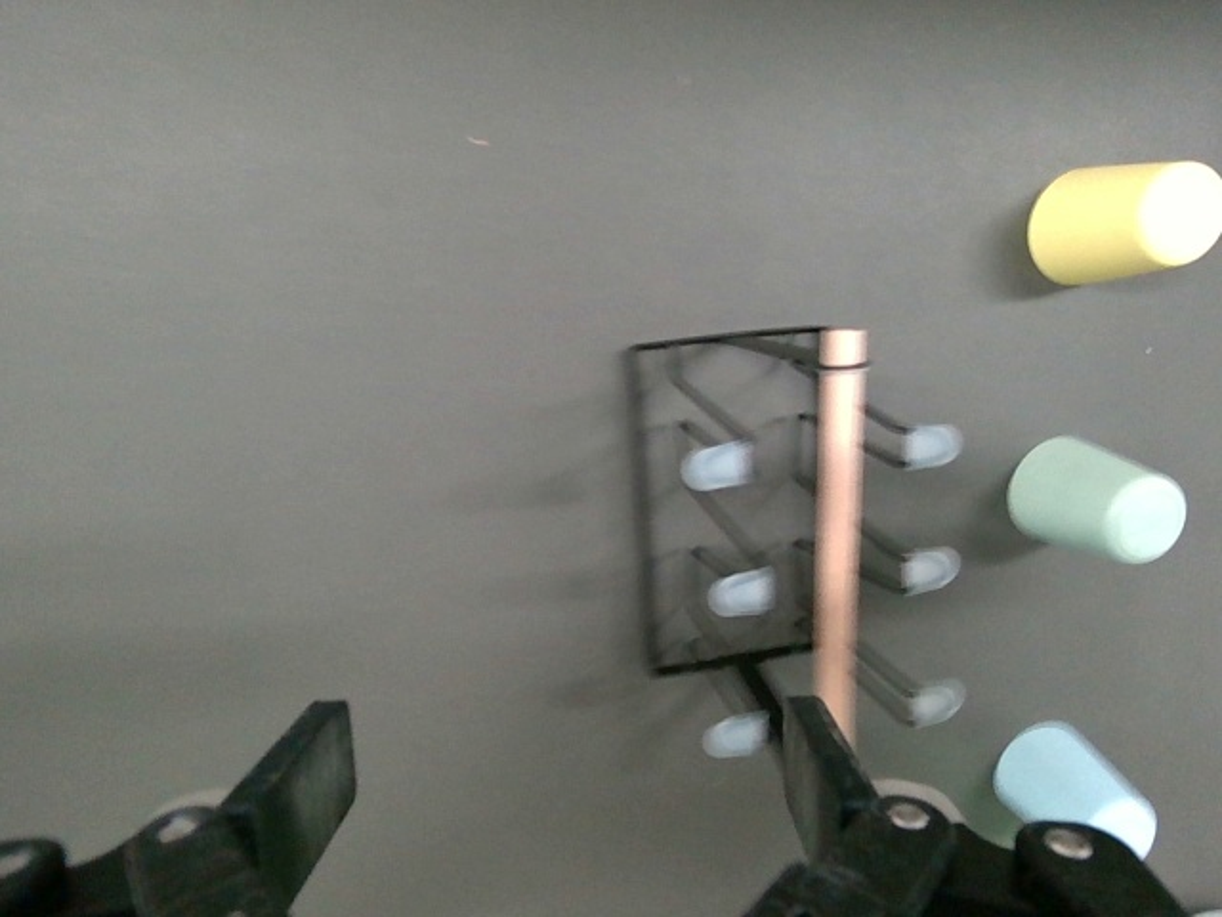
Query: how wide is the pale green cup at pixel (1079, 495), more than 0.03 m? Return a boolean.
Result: true
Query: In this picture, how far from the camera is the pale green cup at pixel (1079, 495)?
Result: 0.473 m
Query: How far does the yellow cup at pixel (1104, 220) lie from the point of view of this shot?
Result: 0.440 m
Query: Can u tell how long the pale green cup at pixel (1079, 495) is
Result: 0.107 m
